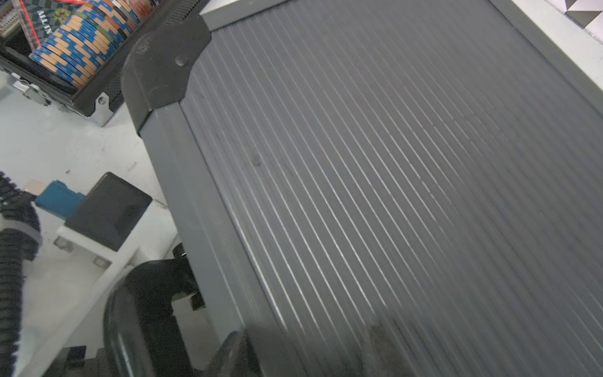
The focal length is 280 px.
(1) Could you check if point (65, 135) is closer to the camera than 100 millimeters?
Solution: No
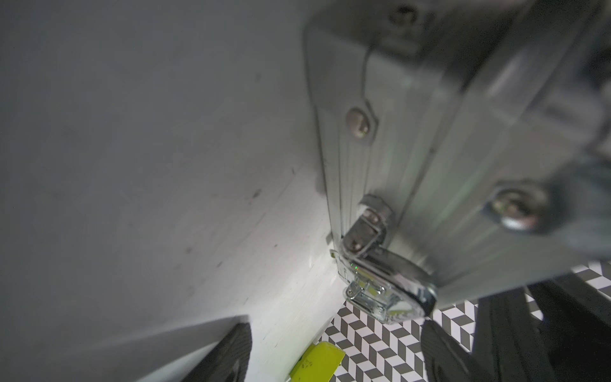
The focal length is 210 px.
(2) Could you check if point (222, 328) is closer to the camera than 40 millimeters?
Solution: No
